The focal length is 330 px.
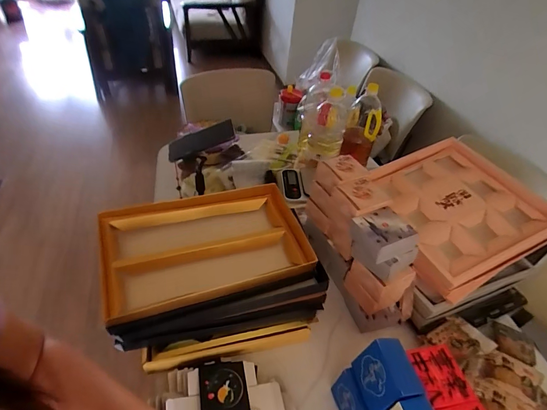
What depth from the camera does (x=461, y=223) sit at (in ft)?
2.508

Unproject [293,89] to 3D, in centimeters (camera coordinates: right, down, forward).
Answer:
(9.5, -60.5, 174.9)

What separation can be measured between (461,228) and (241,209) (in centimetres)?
48.0

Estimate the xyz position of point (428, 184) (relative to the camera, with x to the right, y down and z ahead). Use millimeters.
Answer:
(363, -49, 819)

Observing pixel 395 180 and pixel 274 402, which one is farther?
pixel 395 180

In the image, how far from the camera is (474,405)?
50.9cm

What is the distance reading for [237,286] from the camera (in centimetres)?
57.5

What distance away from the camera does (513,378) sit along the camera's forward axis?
634 mm

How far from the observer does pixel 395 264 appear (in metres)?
0.627

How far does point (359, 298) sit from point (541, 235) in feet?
1.291

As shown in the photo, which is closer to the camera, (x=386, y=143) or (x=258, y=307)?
(x=258, y=307)

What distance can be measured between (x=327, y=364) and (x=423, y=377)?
20.2 centimetres

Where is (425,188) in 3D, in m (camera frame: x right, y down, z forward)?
(0.357, -0.039, 0.818)

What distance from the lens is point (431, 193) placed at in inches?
32.07

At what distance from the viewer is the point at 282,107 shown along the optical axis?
185.4 cm

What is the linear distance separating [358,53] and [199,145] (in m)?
1.310

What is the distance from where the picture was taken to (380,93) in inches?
61.32

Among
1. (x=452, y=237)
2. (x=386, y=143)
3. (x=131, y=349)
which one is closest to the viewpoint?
(x=131, y=349)

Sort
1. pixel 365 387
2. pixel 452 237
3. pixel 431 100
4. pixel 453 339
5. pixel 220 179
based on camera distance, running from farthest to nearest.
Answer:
pixel 431 100 → pixel 220 179 → pixel 452 237 → pixel 453 339 → pixel 365 387

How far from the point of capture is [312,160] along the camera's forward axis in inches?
40.83

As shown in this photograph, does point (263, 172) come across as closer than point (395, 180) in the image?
No

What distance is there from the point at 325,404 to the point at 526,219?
1.942ft

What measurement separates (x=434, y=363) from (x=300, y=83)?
4.874 feet
